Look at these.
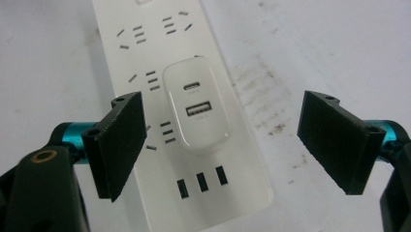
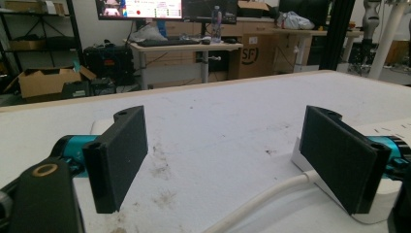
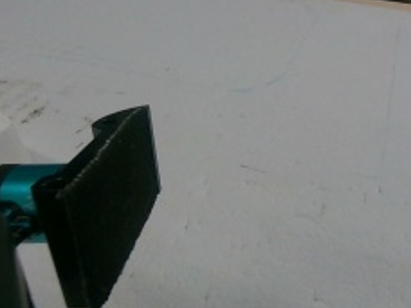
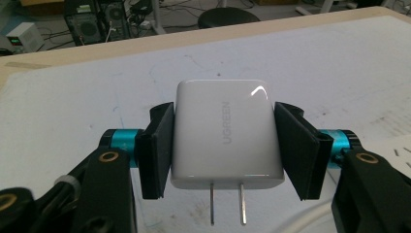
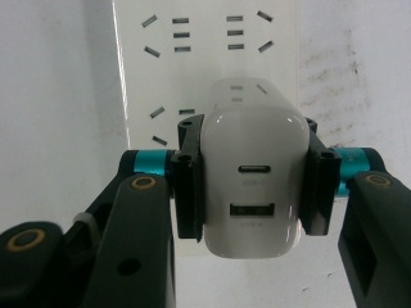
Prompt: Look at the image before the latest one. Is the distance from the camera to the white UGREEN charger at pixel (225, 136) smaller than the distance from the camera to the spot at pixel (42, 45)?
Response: Yes.

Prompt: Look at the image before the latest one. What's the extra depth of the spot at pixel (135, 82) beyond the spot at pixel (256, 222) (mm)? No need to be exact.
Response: Roughly 115 millimetres.

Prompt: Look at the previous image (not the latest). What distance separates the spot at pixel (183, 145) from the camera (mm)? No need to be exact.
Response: About 78 millimetres.

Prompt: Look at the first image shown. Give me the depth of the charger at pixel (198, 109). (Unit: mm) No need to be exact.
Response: It's about 155 millimetres away.

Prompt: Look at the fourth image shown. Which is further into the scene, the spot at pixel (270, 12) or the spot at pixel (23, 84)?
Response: The spot at pixel (270, 12) is further.

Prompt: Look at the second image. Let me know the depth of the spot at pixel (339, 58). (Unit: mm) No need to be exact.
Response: Around 1367 millimetres.

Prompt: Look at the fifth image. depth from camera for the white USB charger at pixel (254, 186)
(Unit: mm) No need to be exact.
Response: Its depth is about 91 millimetres.

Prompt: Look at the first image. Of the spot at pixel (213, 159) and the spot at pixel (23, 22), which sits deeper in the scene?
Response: The spot at pixel (23, 22), by depth.

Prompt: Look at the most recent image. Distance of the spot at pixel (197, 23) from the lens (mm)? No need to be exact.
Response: I'd estimate 129 millimetres.

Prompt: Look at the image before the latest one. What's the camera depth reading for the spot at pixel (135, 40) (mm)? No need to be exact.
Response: I'd say 390 millimetres.

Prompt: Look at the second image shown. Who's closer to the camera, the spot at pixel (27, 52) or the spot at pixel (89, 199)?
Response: The closer one is the spot at pixel (89, 199).

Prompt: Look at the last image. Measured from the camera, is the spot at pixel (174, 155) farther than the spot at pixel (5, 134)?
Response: No.

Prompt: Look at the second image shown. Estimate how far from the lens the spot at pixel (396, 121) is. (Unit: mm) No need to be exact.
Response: It's about 249 millimetres away.

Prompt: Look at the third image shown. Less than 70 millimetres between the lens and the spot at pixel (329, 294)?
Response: No.

